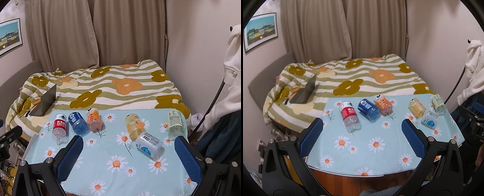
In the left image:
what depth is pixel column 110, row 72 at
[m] 1.254
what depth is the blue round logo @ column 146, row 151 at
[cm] 30.2
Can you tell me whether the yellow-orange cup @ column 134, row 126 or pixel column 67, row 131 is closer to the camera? yellow-orange cup @ column 134, row 126
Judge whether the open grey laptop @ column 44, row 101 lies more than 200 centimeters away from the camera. no
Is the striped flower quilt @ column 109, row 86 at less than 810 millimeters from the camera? no
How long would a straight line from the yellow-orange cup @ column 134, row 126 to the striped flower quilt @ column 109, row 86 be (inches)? 27.4
